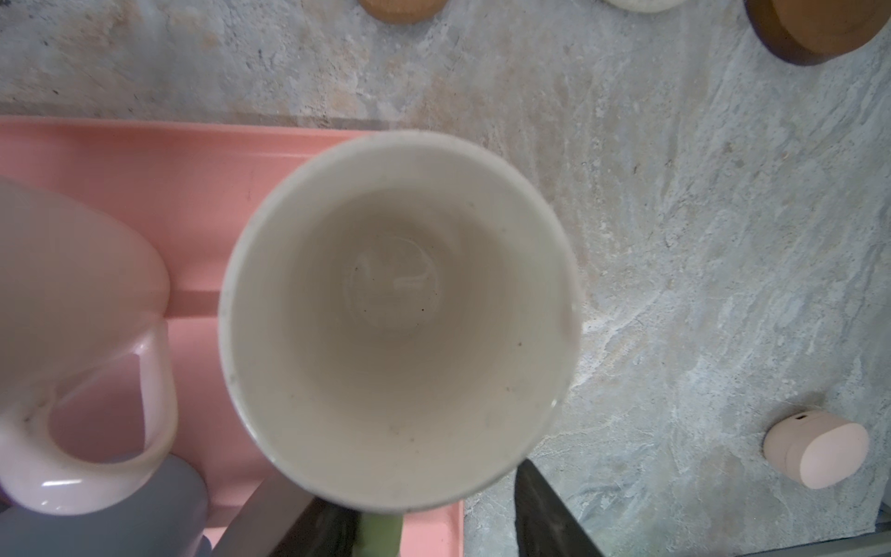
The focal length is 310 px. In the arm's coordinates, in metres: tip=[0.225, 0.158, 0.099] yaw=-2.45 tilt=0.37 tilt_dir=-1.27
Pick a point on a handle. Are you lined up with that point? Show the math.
Handle: pixel (66, 488)
Spot straight below the gripper: (411, 365)
Offset right in the image ≈ -0.096 m
Offset up in the image ≈ 0.007 m, ignoring height (the point only appears below the landing spot because of the viewpoint)
Image right, in the arm's axes = (cos(yaw), sin(yaw)) = (cos(-2.45), sin(-2.45)) = (-0.770, -0.638)
Image up, in the arm's axes = (-sin(yaw), cos(yaw)) = (0.638, -0.770)
Move = offset right × image right + offset up × image up = -0.096 × (-0.770, -0.638) + 0.007 × (0.638, -0.770) = (0.078, 0.056) m
New position = tip + move = (0.225, 0.158) + (0.078, 0.056) = (0.303, 0.214) m
Distance to move = √(0.078² + 0.056²) = 0.096 m
Lined up (within 0.02 m)? 0.096 ≥ 0.02, so no
